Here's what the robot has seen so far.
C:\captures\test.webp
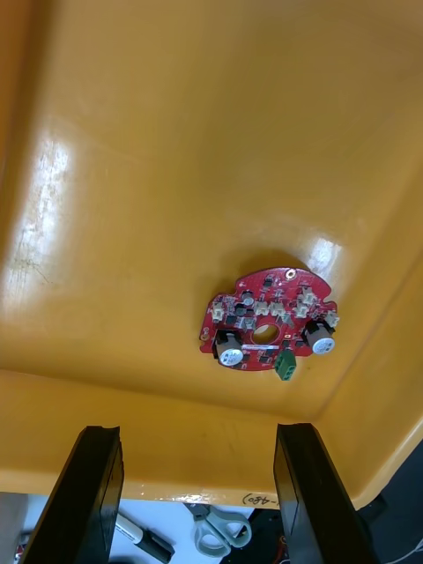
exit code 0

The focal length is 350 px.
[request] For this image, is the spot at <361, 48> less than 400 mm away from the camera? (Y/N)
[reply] Y.
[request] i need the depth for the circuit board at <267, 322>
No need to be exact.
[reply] Somewhere near 231 mm.
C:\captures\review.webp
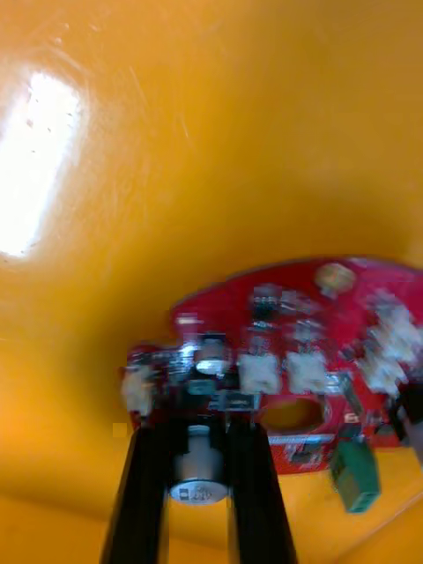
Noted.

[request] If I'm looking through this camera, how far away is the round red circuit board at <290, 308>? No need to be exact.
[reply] Close to 86 mm.
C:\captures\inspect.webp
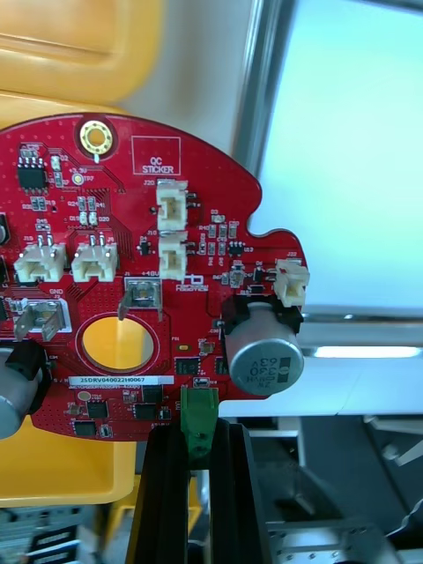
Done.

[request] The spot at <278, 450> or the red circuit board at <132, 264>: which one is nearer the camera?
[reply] The red circuit board at <132, 264> sits closer.
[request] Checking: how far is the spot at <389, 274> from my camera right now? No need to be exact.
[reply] I'd say 286 mm.
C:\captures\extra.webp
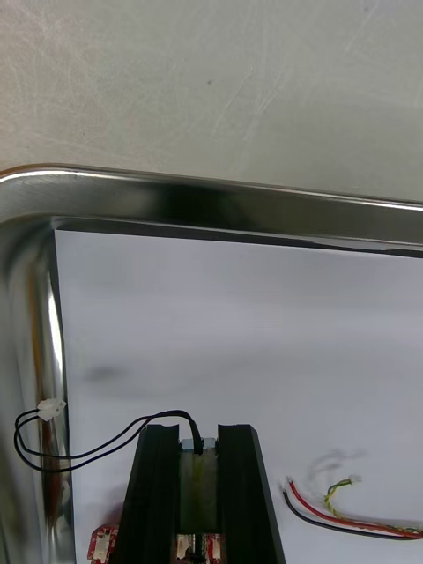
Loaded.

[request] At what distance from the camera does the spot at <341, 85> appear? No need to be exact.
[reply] I'd say 106 mm.
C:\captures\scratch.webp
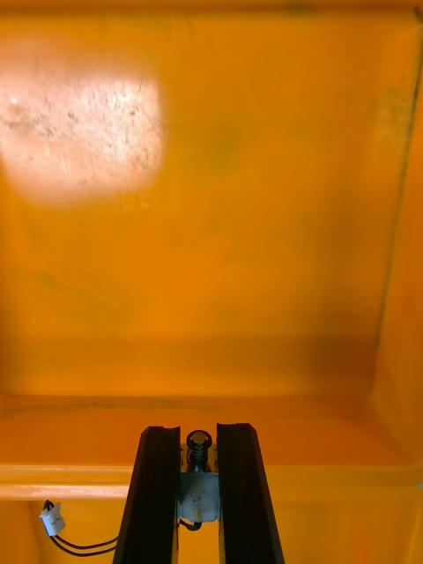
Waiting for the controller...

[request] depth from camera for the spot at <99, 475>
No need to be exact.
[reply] I'd say 221 mm.
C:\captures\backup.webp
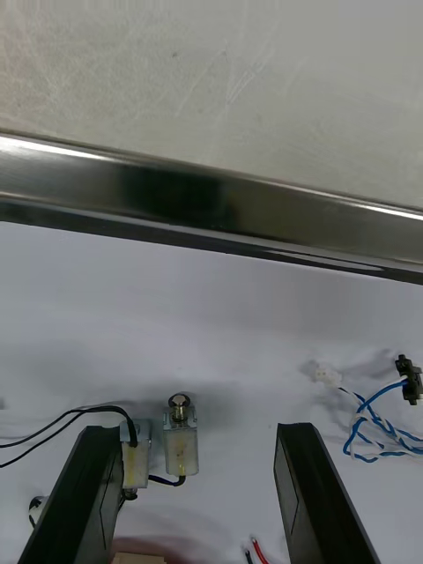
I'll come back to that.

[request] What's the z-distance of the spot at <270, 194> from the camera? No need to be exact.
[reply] Roughly 69 mm from the viewpoint.
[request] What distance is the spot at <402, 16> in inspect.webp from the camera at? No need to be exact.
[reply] 192 mm, roughly.
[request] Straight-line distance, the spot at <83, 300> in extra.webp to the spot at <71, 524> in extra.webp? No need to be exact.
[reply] It's about 127 mm.
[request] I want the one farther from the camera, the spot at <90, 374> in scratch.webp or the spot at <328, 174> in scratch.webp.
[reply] The spot at <90, 374> in scratch.webp is the more distant one.
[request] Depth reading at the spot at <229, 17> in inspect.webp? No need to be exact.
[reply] Roughly 186 mm.
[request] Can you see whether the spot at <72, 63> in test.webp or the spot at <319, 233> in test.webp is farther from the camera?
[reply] The farther one is the spot at <319, 233> in test.webp.
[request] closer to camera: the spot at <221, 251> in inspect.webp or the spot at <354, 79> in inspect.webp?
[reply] That would be the spot at <221, 251> in inspect.webp.
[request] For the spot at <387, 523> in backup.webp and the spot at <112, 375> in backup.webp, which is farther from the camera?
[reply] The spot at <387, 523> in backup.webp sits farther back.
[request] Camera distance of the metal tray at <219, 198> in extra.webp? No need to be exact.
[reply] Around 85 mm.
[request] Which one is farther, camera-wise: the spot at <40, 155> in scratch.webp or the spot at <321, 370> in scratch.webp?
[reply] The spot at <321, 370> in scratch.webp is more distant.
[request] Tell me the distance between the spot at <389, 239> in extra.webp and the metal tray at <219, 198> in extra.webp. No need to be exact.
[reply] Around 48 mm, point to point.
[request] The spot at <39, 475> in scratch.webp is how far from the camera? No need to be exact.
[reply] It's about 221 mm away.
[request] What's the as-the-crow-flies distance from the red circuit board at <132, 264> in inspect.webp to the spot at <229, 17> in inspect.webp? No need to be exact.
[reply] Somewhere around 170 mm.
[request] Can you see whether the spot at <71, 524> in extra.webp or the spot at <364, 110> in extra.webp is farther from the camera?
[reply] Farther: the spot at <71, 524> in extra.webp
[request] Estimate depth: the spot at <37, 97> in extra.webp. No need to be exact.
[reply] It's 100 mm away.
